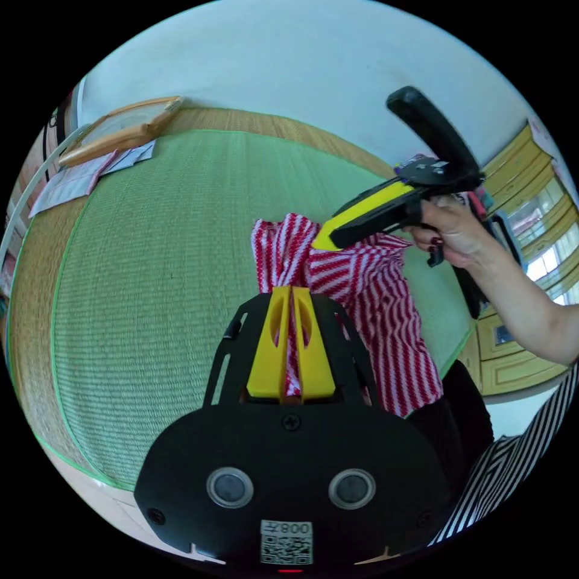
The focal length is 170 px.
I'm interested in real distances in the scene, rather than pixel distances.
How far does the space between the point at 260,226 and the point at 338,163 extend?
1.448ft

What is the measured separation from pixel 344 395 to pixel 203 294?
0.194 m

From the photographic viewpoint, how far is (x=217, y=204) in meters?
0.240

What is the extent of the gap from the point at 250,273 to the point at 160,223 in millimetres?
164

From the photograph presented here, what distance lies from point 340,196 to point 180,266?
0.381 m

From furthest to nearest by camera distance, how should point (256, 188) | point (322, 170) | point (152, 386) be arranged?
point (322, 170), point (256, 188), point (152, 386)

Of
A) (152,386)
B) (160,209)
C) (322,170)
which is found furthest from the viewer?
(322,170)

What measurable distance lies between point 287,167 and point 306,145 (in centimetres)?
20.1

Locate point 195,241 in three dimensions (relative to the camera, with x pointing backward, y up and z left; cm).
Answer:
(-21.0, 7.6, 13.7)

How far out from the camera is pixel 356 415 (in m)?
0.048

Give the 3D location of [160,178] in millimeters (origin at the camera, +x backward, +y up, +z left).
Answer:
(-214, 220, 249)

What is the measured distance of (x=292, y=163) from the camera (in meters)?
0.349

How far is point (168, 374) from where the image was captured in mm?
151

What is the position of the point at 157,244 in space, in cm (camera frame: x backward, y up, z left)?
(-18.7, 7.1, 19.0)

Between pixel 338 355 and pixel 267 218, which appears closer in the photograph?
pixel 338 355

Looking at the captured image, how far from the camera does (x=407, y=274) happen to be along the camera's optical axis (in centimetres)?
37.1

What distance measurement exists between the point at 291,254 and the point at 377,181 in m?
0.588

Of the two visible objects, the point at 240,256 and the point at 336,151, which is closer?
the point at 240,256

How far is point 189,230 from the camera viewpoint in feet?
0.693

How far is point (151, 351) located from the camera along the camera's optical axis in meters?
0.150

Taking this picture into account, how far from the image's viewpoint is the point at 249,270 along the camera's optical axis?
22.7 centimetres

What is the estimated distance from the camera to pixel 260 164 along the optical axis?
0.307 meters
